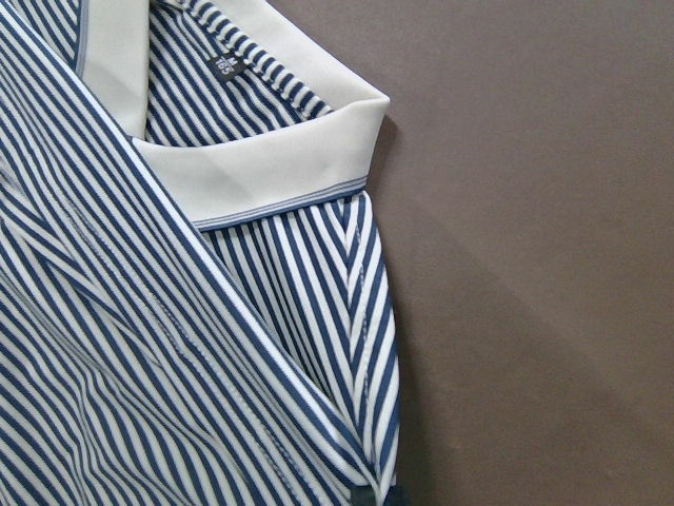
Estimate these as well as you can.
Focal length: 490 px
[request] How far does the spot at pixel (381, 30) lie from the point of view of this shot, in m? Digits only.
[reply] 0.231
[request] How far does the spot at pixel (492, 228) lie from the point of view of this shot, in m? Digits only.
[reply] 0.207
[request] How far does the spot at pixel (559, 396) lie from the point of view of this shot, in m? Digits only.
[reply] 0.192
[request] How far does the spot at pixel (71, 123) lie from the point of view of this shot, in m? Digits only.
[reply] 0.236
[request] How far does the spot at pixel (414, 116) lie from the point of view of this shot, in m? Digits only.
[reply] 0.221
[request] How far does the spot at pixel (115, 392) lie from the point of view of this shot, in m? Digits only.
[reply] 0.216
